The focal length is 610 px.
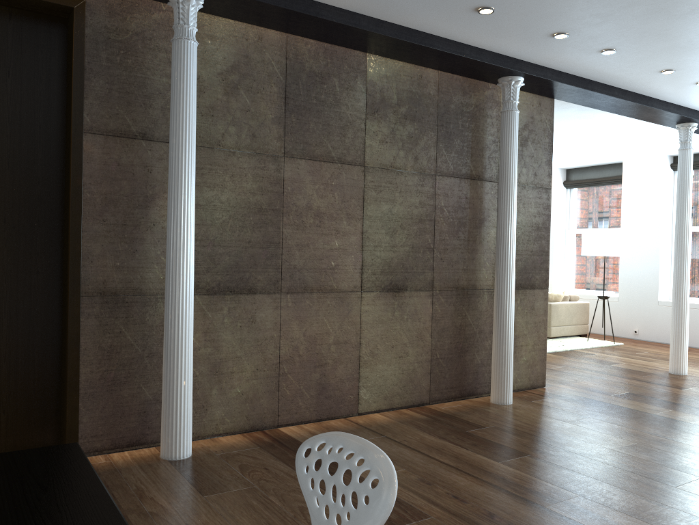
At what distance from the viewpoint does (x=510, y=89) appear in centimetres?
534

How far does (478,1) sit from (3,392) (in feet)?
12.8

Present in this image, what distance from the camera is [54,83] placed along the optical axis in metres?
3.82

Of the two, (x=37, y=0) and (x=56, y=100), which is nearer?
(x=37, y=0)

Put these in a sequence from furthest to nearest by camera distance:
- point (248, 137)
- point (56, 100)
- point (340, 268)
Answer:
point (340, 268)
point (248, 137)
point (56, 100)

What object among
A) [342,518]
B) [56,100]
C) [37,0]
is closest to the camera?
[342,518]

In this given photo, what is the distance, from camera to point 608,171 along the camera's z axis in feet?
35.3

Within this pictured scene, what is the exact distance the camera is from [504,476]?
3.63 meters

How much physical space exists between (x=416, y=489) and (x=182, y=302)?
1.78 m

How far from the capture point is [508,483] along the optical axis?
351cm

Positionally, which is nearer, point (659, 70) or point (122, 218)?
point (122, 218)

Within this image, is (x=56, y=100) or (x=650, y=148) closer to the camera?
(x=56, y=100)

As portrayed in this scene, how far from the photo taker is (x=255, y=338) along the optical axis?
14.3ft

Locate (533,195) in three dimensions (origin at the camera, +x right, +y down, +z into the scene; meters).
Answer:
(1.81, -0.65, 5.95)

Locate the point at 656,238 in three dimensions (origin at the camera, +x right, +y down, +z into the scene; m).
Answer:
(4.92, -0.38, 9.70)

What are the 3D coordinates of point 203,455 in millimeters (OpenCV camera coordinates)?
(-927, 1227, 3852)

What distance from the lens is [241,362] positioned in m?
4.31

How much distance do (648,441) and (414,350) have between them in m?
1.88

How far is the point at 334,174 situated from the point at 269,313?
1181 mm

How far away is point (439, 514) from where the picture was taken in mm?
3069

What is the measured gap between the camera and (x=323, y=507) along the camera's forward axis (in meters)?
1.54

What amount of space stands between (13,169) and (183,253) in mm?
1150

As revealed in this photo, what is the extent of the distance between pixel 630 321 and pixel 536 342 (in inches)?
193
